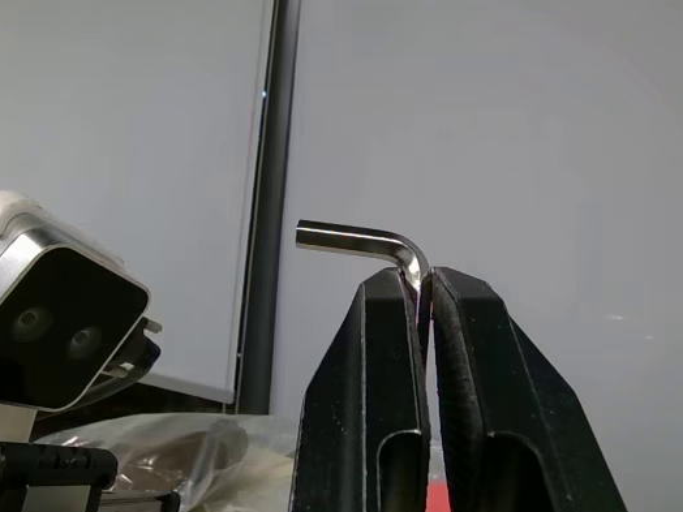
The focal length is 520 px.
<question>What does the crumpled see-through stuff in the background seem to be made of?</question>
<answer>It looks like thin, clear plastic.</answer>
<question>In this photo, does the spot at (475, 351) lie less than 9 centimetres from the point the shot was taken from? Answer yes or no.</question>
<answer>Yes.</answer>
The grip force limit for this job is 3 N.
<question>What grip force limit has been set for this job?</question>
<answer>The grip force limit is 3 N.</answer>
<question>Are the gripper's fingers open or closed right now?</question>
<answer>They are nearly closed, pinched around something thin.</answer>
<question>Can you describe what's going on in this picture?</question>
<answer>A black two-fingered gripper points upward with a bent, shiny rod pinched between its fingertips. To the left is a rounded device with a glossy dark face, and clear crinkled plastic lies low in the background. Behind everything are large pale panels separated by a dark vertical strip.</answer>
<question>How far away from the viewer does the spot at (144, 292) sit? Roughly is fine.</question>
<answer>14 centimetres.</answer>
